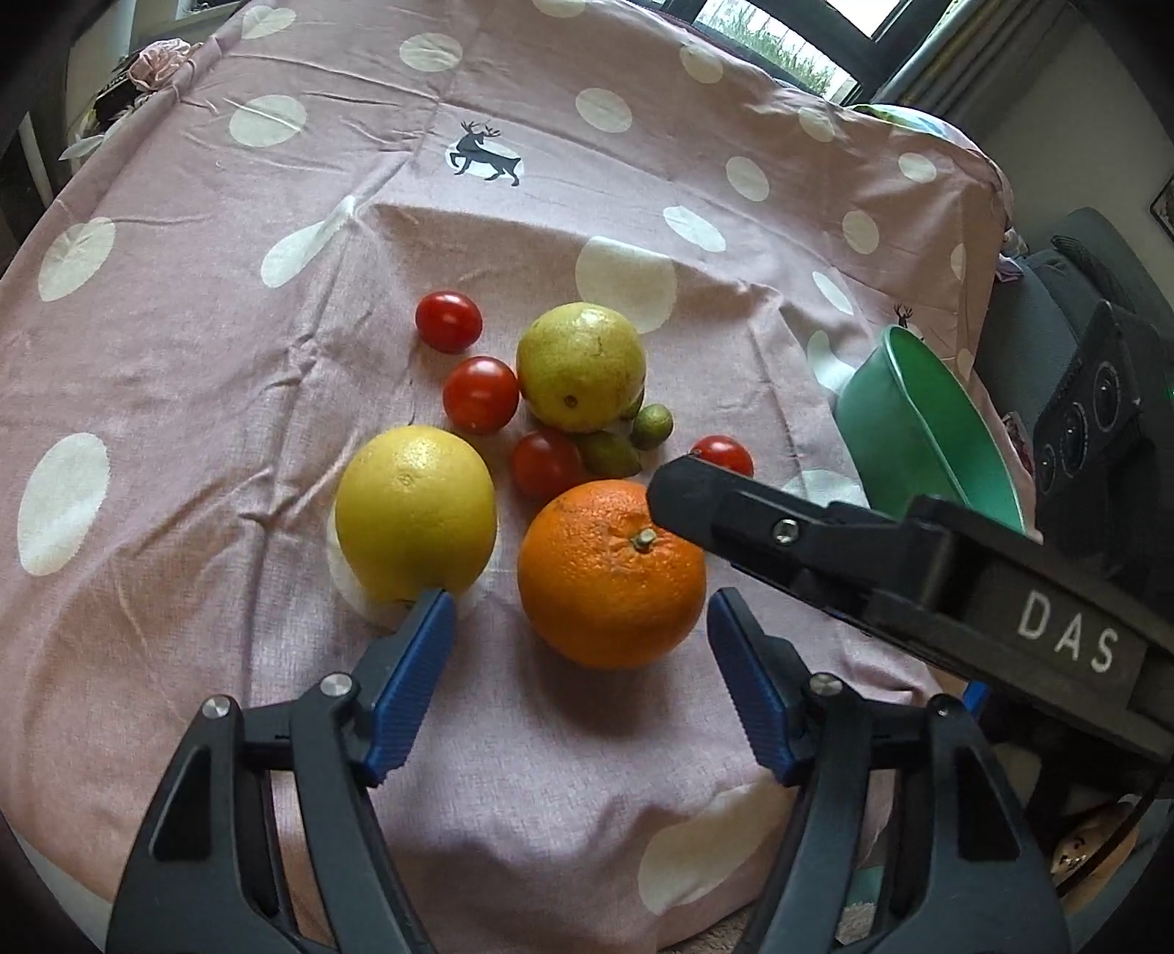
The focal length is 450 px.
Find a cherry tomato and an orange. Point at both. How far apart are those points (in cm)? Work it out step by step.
Cherry tomato: pixel (450, 323), depth ≈ 18.7 cm
Orange: pixel (613, 591), depth ≈ 12.3 cm
Offset across the image ≈ 12.3 cm
Depth offset = 18.7 − 12.3 = 6.4 cm
Distance = √(offset across the image² + depth offset²) = √(12.3² + 6.4²) = 13.9 cm
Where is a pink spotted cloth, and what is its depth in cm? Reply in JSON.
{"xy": [344, 177], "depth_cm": 23.2}
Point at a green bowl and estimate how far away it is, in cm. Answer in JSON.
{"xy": [915, 435], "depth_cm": 19.8}
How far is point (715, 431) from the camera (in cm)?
23.8
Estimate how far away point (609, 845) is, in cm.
9.7
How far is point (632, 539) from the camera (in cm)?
13.1
